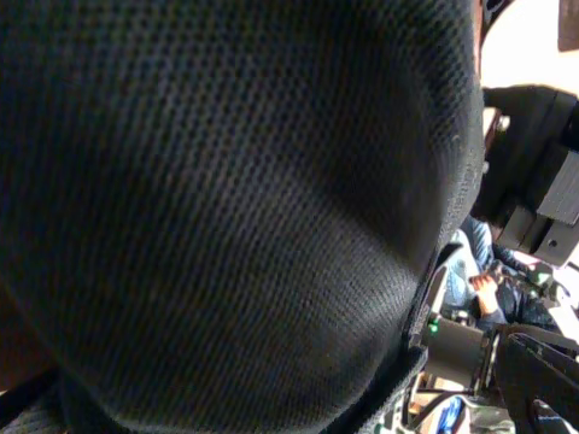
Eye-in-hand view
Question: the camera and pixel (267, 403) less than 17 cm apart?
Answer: yes

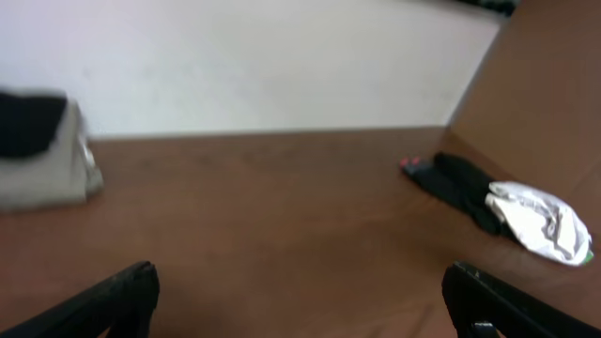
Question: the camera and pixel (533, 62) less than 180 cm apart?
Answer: yes

